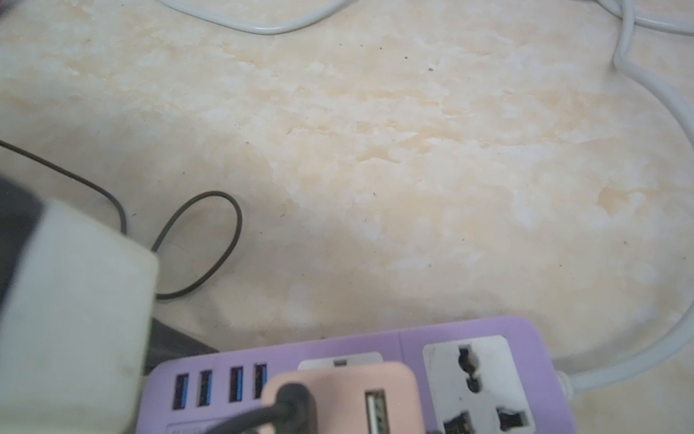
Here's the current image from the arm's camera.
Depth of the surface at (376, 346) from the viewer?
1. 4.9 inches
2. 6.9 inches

1

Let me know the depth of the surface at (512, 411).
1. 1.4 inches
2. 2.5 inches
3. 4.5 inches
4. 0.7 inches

3

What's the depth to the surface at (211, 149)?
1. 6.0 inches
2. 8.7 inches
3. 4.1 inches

2

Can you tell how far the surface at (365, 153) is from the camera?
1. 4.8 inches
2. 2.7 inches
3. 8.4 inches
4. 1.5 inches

3

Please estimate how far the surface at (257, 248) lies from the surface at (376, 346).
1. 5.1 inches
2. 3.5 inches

2

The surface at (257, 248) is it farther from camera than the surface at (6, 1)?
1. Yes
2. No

2

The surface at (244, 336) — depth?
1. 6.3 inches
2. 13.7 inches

1

